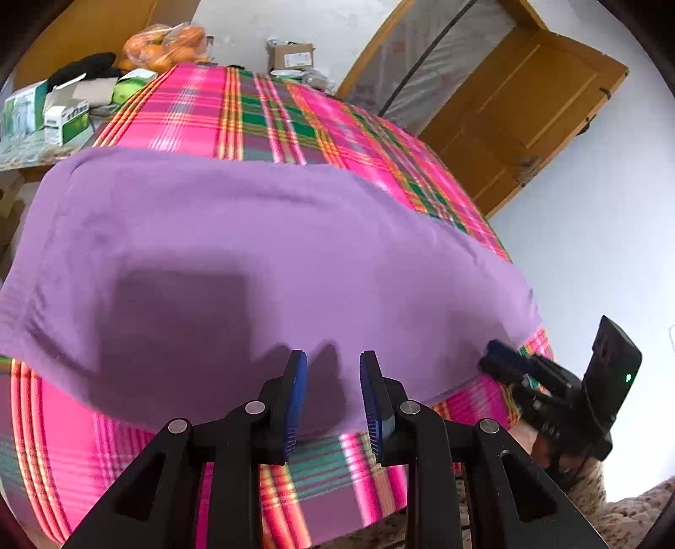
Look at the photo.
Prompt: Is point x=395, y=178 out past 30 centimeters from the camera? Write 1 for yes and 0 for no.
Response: 1

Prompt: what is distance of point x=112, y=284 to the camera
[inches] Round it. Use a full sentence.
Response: Point x=112, y=284 appears at a camera distance of 4 inches.

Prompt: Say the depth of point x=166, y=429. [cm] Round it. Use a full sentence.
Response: Looking through the camera, point x=166, y=429 is about 6 centimeters away.

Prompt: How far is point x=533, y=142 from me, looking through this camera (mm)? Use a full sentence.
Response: Looking through the camera, point x=533, y=142 is about 882 millimeters away.

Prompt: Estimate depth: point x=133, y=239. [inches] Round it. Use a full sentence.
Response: Seen from the camera, point x=133, y=239 lies at a depth of 5 inches.

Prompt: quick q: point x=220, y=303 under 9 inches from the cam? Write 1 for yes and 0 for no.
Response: 1

